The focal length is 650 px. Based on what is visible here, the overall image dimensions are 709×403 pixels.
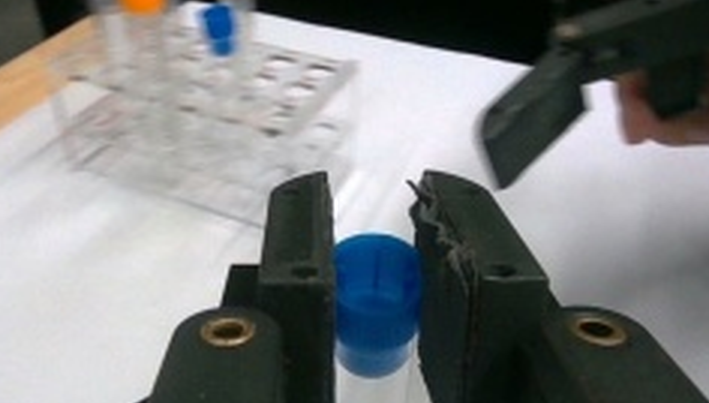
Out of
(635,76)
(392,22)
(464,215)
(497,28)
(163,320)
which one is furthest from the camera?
(392,22)

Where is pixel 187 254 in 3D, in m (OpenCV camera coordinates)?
(-0.088, 0.028, 0.339)

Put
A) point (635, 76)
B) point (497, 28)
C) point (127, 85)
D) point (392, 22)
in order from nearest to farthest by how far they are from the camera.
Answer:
point (635, 76), point (127, 85), point (497, 28), point (392, 22)

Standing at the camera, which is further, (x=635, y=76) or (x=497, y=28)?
(x=497, y=28)

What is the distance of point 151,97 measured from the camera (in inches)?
13.16

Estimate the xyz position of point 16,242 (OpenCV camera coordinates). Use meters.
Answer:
(-0.182, 0.022, 0.339)

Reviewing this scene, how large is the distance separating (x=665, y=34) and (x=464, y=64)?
332 millimetres

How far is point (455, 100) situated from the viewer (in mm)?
476

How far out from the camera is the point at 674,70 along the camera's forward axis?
20.1 centimetres

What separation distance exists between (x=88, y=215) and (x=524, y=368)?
0.329 meters

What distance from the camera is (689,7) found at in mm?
191

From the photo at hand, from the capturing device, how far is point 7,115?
469 mm

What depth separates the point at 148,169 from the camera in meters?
0.390

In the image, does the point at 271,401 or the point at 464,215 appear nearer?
the point at 271,401

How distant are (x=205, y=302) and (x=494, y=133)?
18.0cm

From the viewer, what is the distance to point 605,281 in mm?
341

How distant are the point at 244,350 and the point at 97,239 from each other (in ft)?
0.995

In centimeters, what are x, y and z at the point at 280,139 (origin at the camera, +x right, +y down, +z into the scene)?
(-3.6, -3.0, 31.5)

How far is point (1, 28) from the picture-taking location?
192.4cm

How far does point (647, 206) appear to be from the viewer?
1.281 ft

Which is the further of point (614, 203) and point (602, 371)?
point (614, 203)

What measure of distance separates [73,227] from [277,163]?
0.123 m

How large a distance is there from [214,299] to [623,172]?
0.262m
